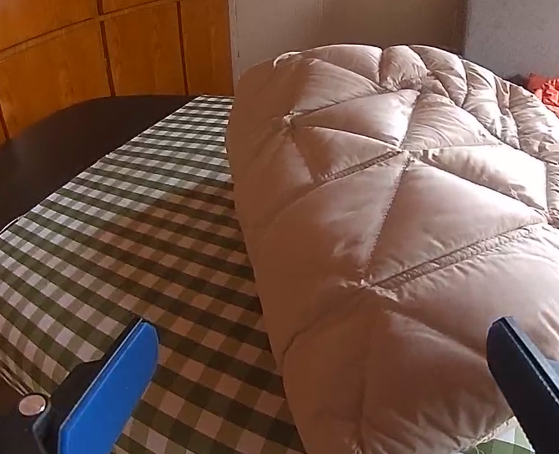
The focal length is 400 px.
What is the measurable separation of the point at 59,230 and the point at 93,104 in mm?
485

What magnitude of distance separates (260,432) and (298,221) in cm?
12.5

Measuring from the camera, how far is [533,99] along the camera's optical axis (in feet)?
0.886

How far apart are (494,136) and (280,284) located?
179 mm

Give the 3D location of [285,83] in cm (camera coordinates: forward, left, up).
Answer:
(32.0, -0.4, 12.0)

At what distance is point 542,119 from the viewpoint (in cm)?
25.1

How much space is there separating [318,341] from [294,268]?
45 millimetres

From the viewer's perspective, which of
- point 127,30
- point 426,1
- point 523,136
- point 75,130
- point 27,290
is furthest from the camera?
point 426,1

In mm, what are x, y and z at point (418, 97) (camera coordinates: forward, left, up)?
(277, -103, 98)

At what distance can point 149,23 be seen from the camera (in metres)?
1.031

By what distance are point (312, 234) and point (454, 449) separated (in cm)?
13.1

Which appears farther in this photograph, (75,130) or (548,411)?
(75,130)

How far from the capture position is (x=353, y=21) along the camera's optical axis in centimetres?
130.4

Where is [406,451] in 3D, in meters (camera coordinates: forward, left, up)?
(0.144, -0.051, -0.096)

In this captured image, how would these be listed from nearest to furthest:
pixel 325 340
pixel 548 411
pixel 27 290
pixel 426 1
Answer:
pixel 548 411 < pixel 325 340 < pixel 27 290 < pixel 426 1

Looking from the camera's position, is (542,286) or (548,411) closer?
(548,411)

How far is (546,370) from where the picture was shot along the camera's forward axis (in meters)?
0.073

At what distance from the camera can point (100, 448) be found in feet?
0.250

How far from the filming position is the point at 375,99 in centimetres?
27.6

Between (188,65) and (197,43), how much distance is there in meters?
0.095

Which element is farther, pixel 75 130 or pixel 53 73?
pixel 53 73

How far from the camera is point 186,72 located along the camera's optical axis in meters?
1.277

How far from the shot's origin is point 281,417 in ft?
0.712
